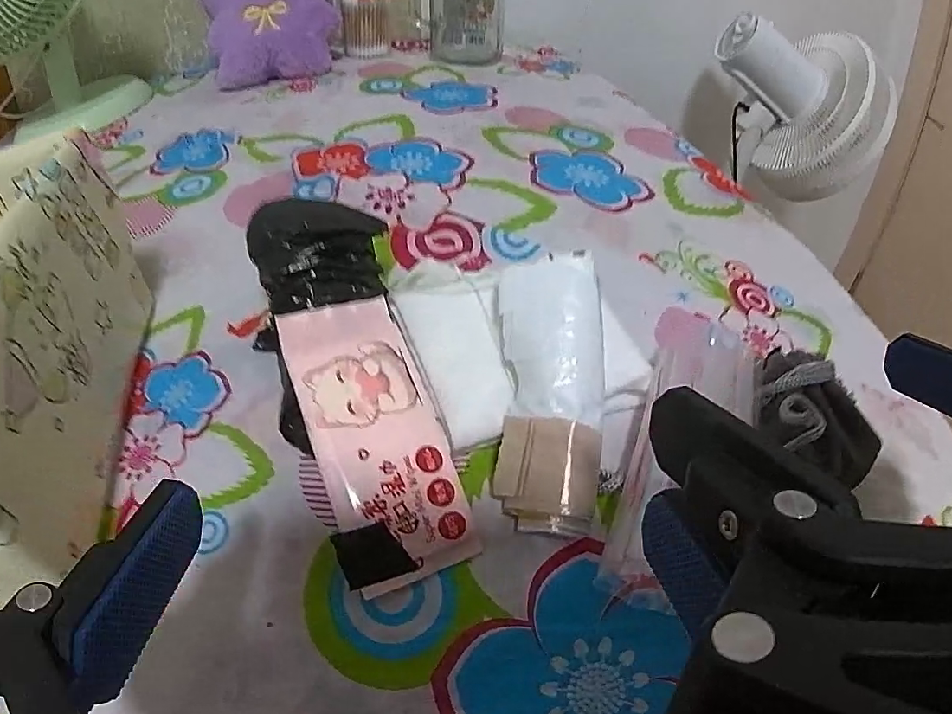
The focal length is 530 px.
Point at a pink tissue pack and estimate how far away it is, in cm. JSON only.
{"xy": [381, 448], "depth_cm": 15.7}
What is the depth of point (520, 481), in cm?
15.6
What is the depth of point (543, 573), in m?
0.146
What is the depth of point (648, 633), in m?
0.129
